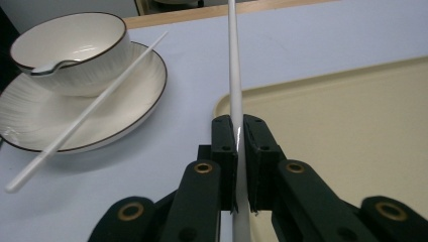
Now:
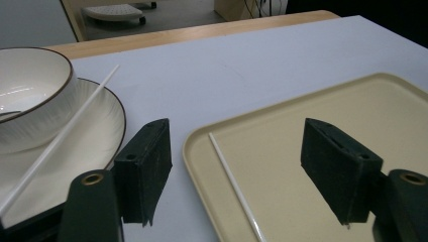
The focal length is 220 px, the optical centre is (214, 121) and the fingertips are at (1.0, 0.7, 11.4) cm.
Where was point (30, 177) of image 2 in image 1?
[86, 115]
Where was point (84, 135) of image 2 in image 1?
[132, 90]
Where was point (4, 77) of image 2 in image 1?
[77, 36]
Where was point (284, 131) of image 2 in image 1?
[321, 104]
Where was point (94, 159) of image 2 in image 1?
[136, 110]
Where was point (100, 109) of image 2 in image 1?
[148, 69]
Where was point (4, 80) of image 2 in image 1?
[77, 39]
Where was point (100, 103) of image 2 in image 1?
[148, 64]
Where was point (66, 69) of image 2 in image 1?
[120, 28]
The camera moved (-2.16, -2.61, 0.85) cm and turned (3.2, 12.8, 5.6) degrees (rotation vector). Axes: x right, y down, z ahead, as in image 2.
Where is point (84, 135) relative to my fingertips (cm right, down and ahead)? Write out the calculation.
Same point in image 1: (132, 90)
Lens distortion: small
Corrected for the turn = (132, 90) rotated by (-3.2, -12.8, -5.6) degrees = (68, 111)
Shift in y = 111 - 135 = -24 px
Pixels from centre = 111 - 121 = -10 px
Depth = (focal length * move down - pixels from centre * move ahead) / shift = (220 * (-2.61) - (-10) * 0.85) / (-24) = (-574.2 - (-8.5)) / (-24) = -565.7 / (-24) = 23.6 cm
Right of the camera ≈ -14.1 cm
Down from the camera ≈ 1.6 cm
Offset = (right, down, depth) - fingertips = (-14.1, 1.6, 23.6) - (1.0, 0.7, 11.4) = (-15.1, 0.9, 12.2) cm
Is that point where the fingertips would close? no
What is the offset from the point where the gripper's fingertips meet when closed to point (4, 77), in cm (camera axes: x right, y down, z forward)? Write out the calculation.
Same point in image 1: (77, 36)
Lens distortion: small
Corrected for the turn = (77, 36) rotated by (-3.2, -12.8, -5.6) degrees = (-9, 53)
Shift in y = 53 - 77 = -24 px
Pixels from centre = 53 - 121 = -68 px
Depth = (focal length * move down - pixels from centre * move ahead) / shift = (220 * (-2.61) - (-68) * 0.85) / (-24) = (-574.2 - (-57.8)) / (-24) = -516.4 / (-24) = 21.5 cm
Right of the camera ≈ -20.7 cm
Down from the camera ≈ -4.4 cm
Offset = (right, down, depth) - fingertips = (-20.7, -4.4, 21.5) - (1.0, 0.7, 11.4) = (-21.7, -5.1, 10.1) cm
Is that point where the fingertips would close? no
